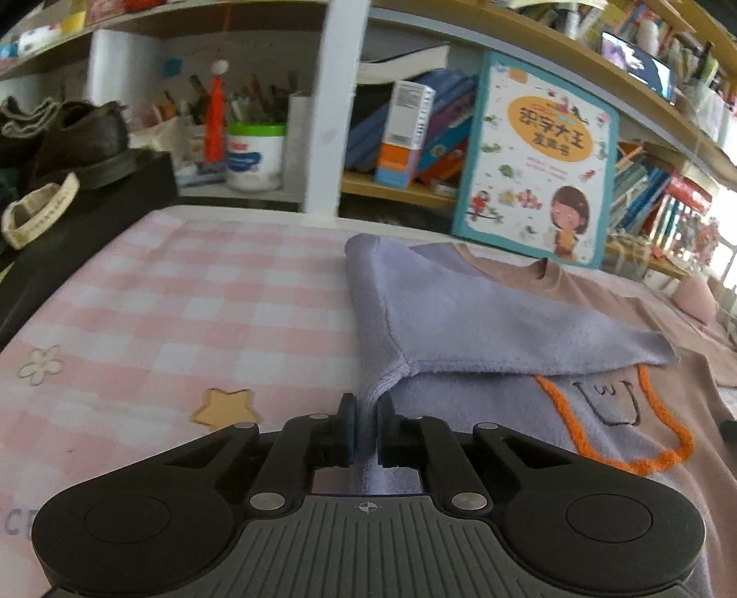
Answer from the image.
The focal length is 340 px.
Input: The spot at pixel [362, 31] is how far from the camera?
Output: 29.0 centimeters
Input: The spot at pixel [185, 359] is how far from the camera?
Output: 18.1 centimeters
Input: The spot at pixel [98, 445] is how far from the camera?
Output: 12.0 centimeters
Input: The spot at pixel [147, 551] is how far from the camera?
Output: 3.8 centimeters
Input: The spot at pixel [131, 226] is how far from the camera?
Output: 30.5 centimeters
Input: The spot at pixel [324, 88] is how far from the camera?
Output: 32.7 centimeters
